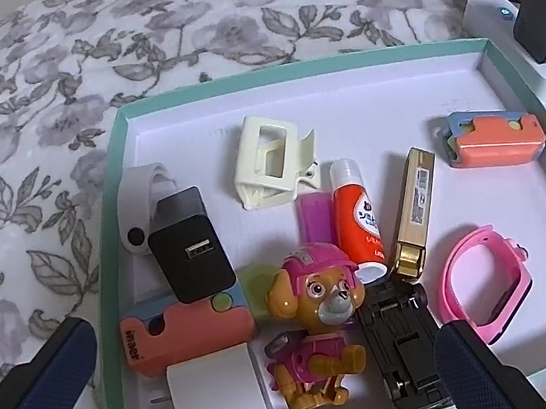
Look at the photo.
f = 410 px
Input: I'd like the distance from the camera to the toy dog at 319,292. (Unit: centimeters)
Output: 17.2 centimeters
Input: I'd like the distance from the camera to the pink wristband. (Unit: centimeters)
Output: 19.9 centimeters
Input: I'd like the distance from the camera to the red glue stick at 355,220. (Unit: centimeters)
Output: 21.0 centimeters
Input: The red glue stick at 355,220 width (centimeters)?
Output: 2.2 centimeters
Input: Can you measure the toy dog at 319,292 to the pink wristband at 506,250 (centimeters)?
Output: 11.6 centimeters
